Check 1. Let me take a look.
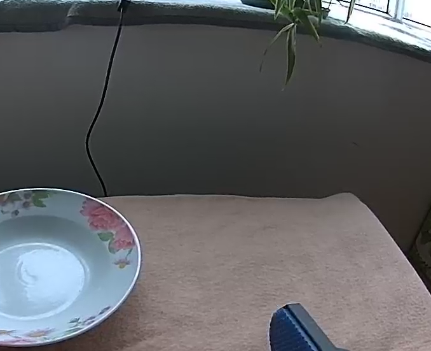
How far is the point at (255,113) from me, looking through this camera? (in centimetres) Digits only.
54.9
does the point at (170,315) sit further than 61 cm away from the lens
No
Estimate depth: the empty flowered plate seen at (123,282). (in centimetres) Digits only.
26.8
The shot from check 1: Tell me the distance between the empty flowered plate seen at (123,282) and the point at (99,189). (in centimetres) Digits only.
29.5
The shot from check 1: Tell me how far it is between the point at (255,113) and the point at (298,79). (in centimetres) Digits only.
8.1
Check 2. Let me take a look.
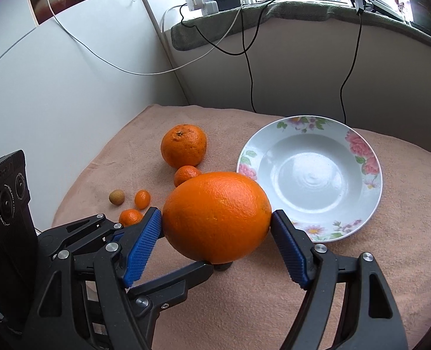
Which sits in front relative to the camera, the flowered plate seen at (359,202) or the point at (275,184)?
flowered plate seen at (359,202)
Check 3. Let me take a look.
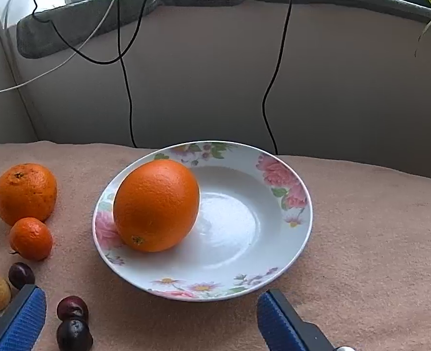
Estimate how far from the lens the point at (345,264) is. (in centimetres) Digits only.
22.2
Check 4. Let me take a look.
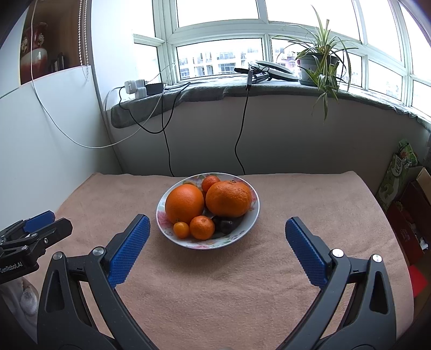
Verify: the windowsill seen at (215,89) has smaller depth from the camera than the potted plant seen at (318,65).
No
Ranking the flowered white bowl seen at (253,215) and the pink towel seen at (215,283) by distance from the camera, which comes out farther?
flowered white bowl
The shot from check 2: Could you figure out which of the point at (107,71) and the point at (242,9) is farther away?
point at (107,71)
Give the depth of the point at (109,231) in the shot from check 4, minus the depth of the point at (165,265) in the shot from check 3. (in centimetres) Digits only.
5.4
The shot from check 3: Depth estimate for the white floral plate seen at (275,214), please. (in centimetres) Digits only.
24.8
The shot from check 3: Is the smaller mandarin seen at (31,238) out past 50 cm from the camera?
No
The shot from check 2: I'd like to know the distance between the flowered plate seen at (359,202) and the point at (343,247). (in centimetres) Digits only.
5.1
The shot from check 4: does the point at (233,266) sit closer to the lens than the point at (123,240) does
No
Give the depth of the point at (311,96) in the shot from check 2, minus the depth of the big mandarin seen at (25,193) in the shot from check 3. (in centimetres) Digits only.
10.0
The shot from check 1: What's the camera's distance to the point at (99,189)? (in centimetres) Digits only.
53.9
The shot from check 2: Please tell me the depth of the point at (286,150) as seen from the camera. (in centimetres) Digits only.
23.0
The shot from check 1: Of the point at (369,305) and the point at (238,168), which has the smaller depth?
point at (369,305)
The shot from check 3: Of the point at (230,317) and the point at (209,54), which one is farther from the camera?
point at (209,54)
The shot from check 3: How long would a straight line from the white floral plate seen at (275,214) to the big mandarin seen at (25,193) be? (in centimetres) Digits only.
23.0
